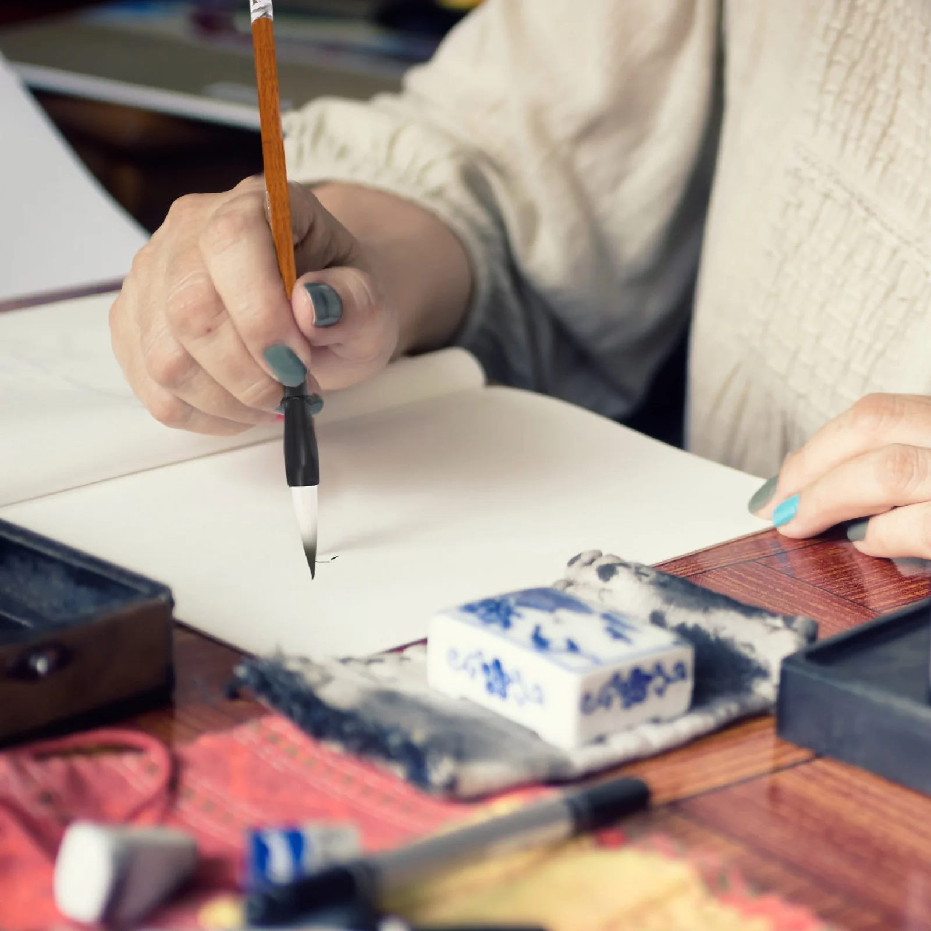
Judging from the image, the blue and white porcelain brush rest is about 7.3 centimeters long.
Between the wooden brush handle and the ink-stained felt mat at (502, 746), the one that comes first in depth is the ink-stained felt mat.
The physical width of the wooden brush handle comes out to 0.7 centimeters.
The estimated depth of the blue and white porcelain brush rest from the camera is 52.0 centimeters.
